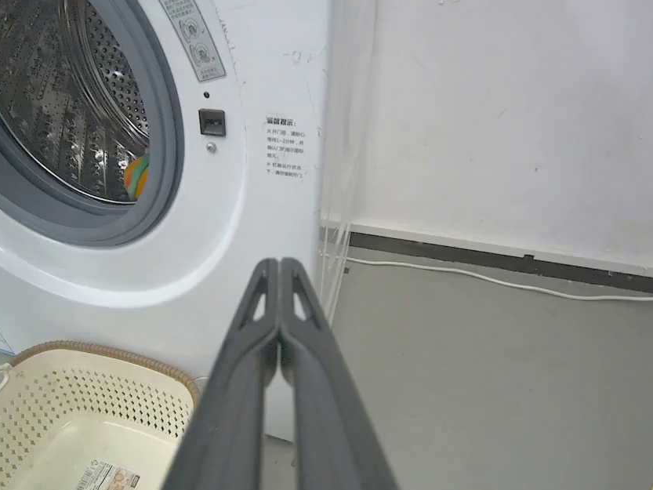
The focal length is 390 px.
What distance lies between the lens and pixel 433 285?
0.898 metres

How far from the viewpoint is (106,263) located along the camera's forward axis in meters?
0.440

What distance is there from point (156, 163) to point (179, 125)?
4.5 centimetres

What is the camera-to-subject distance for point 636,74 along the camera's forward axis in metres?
0.692

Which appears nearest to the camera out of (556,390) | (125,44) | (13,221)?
(125,44)

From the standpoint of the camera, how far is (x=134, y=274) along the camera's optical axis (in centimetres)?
43.9

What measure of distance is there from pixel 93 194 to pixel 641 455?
0.894 m

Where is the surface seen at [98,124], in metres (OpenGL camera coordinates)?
(-0.339, 0.181, -0.526)

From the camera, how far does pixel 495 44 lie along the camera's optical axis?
2.291 ft

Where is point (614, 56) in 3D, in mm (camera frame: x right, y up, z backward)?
(469, 310, -682)

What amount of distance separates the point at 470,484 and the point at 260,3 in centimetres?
63.5

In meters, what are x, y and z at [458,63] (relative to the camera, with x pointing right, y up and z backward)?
(0.232, 0.325, -0.724)

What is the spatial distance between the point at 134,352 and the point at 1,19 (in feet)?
1.480

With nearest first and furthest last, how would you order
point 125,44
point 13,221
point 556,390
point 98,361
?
point 125,44 < point 13,221 < point 98,361 < point 556,390

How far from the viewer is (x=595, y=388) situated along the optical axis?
2.322 feet

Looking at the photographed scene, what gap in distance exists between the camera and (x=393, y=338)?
0.770 metres

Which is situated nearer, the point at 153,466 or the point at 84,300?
the point at 84,300

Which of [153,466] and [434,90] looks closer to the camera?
[153,466]

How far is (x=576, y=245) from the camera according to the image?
881mm

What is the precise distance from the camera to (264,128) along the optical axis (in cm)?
28.8

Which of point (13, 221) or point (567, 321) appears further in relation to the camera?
point (567, 321)

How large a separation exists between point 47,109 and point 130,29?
1.003ft

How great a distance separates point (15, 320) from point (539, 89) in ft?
3.177
